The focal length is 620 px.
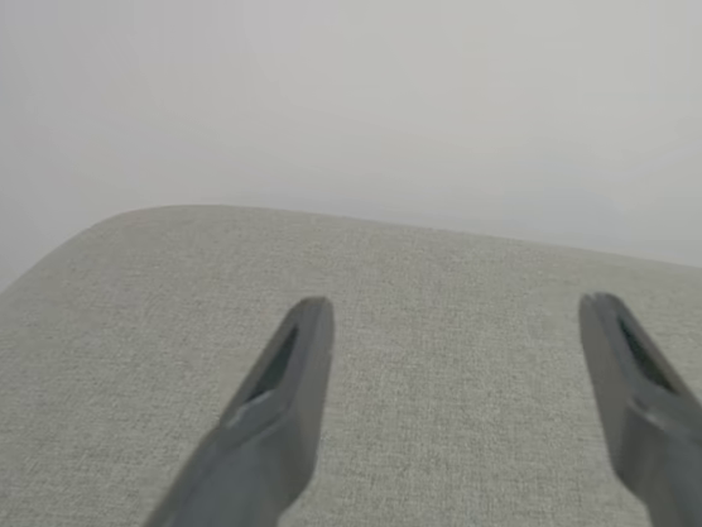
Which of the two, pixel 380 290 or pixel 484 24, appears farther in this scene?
pixel 484 24

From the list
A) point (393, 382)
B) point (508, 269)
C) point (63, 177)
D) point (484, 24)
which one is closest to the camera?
point (393, 382)

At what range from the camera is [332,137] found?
63.7 cm

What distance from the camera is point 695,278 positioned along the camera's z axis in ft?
1.394

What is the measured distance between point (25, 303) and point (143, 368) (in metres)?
0.116

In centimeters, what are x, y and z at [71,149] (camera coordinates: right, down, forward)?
(-29.4, -12.3, 70.9)

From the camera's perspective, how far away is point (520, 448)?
0.286 m

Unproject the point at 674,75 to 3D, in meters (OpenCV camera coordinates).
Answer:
(0.304, -0.178, 0.538)

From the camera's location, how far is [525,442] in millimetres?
289

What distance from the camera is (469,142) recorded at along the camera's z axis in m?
0.611

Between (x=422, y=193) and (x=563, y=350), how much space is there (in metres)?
0.331

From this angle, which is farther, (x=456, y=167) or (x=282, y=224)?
(x=456, y=167)

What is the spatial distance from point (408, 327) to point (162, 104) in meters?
0.416

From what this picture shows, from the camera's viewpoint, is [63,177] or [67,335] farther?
[63,177]

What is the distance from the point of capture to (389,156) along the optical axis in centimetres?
63.5

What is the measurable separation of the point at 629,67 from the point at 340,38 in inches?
10.82

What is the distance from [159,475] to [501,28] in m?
0.458

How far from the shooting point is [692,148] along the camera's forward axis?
1.876ft

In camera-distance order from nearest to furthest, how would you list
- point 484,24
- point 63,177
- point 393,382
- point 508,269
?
point 393,382 < point 508,269 < point 484,24 < point 63,177

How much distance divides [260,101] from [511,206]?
27.7 cm

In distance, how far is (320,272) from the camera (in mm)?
422

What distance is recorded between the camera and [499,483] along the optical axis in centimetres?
26.9

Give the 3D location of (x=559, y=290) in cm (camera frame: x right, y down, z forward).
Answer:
(14.0, 1.8, 40.6)
